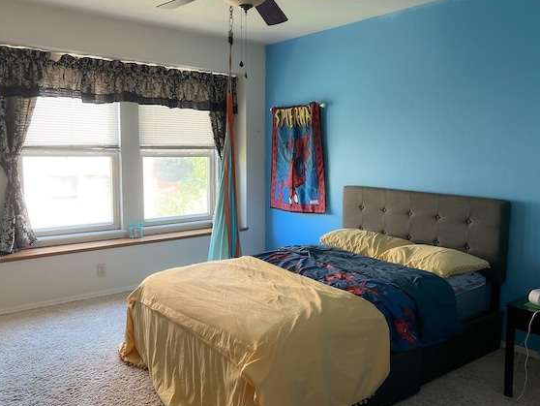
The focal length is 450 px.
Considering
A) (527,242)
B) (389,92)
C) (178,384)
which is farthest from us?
(389,92)

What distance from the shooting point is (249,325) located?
2.07 meters

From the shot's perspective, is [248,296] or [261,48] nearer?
[248,296]

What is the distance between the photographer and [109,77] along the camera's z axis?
4124mm

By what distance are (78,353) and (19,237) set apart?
4.42 ft

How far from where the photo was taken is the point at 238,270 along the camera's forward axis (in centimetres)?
292

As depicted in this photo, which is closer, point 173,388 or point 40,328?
point 173,388

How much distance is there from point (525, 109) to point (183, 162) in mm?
3195

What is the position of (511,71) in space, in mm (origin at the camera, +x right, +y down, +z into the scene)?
(1586, -865, 2969)

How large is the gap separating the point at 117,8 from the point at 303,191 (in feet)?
7.59

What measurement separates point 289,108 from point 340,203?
110 cm

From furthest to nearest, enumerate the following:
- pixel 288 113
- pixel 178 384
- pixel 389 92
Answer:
pixel 288 113 > pixel 389 92 > pixel 178 384

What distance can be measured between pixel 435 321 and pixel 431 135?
4.97 feet

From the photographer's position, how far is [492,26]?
9.95ft

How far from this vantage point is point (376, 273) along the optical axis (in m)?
2.80

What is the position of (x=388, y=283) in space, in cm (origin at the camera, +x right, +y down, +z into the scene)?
(68, 46, 261)

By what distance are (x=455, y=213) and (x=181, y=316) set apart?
6.71ft

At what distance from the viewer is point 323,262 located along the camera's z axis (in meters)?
3.12

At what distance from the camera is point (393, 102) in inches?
146

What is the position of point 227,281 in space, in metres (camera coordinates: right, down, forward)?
(-0.25, 0.46, 2.70)

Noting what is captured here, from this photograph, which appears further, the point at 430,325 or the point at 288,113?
the point at 288,113

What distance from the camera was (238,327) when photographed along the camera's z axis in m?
2.07

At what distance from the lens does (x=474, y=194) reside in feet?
10.6
